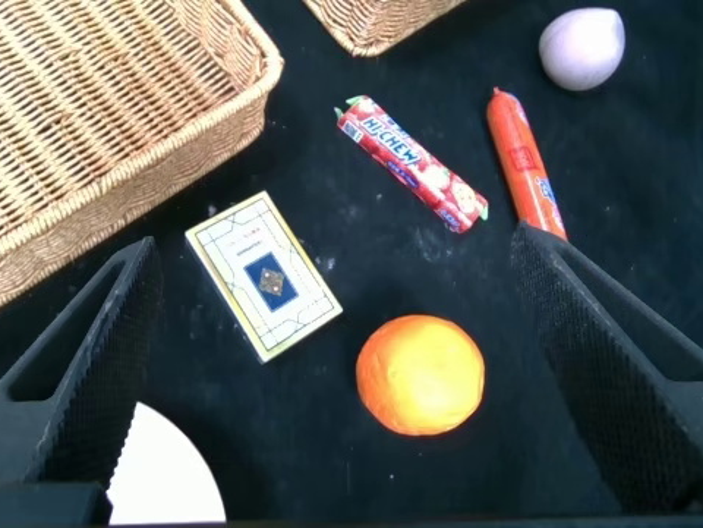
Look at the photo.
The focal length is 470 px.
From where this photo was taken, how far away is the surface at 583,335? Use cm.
9.7cm
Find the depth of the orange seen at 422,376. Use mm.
257mm
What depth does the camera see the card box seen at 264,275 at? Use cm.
29.4cm
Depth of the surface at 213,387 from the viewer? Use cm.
28.3cm
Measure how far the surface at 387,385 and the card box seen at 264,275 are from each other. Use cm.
10.0cm
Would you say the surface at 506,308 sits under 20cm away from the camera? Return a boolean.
False
